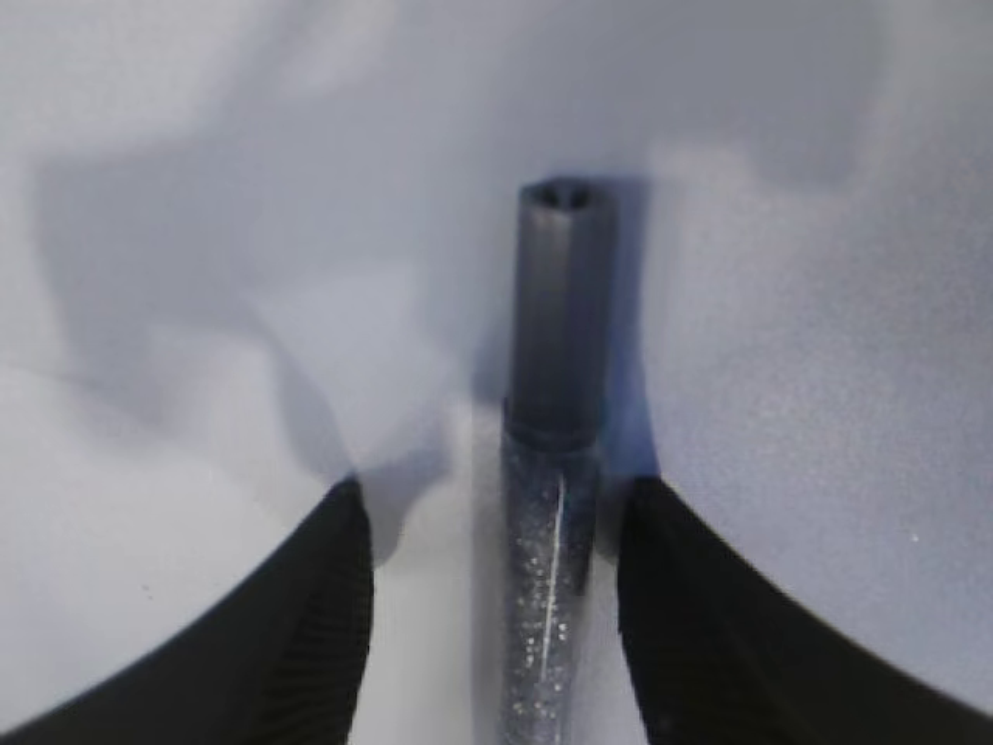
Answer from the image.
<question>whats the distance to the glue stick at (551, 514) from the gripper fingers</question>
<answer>17 millimeters</answer>
